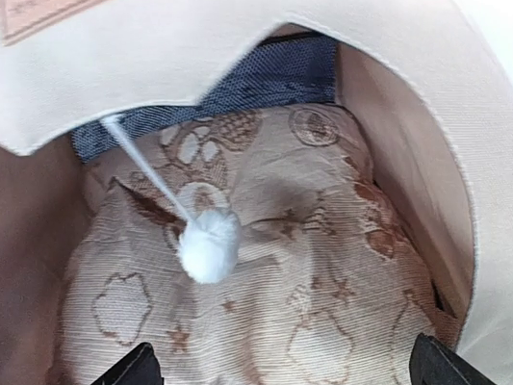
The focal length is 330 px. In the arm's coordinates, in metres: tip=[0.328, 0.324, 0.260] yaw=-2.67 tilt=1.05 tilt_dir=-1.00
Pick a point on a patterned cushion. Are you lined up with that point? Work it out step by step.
Patterned cushion: pixel (307, 332)
Where the gripper would land, going straight down: (316, 374)
Offset right in the image ≈ -0.004 m
Offset up in the image ≈ 0.027 m
Image right, in the arm's axes = (cos(yaw), sin(yaw)) = (cos(-2.67), sin(-2.67)) = (-0.891, -0.454)
Image up, in the arm's axes = (-sin(yaw), cos(yaw)) = (0.454, -0.891)
Move = offset right × image right + offset up × image up = -0.004 × (-0.891, -0.454) + 0.027 × (0.454, -0.891) = (0.016, -0.022) m
Goal = tip + move = (0.328, 0.324) + (0.016, -0.022) = (0.344, 0.302) m
Length of the move = √(0.016² + (-0.022)²) = 0.027 m
Lined up (within 0.02 m)? 0.027 ≥ 0.02, so no
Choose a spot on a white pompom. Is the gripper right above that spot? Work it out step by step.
White pompom: pixel (209, 243)
Where the gripper would land, going straight down: (316, 374)
Offset right in the image ≈ -0.047 m
Offset up in the image ≈ 0.064 m
Image right, in the arm's axes = (cos(yaw), sin(yaw)) = (cos(-2.67), sin(-2.67)) = (-0.891, -0.454)
Image up, in the arm's axes = (-sin(yaw), cos(yaw)) = (0.454, -0.891)
Move = offset right × image right + offset up × image up = -0.047 × (-0.891, -0.454) + 0.064 × (0.454, -0.891) = (0.071, -0.036) m
Goal = tip + move = (0.328, 0.324) + (0.071, -0.036) = (0.399, 0.288) m
Length of the move = √(0.071² + (-0.036)²) = 0.080 m
Lined up (within 0.02 m)? 0.080 ≥ 0.02, so no
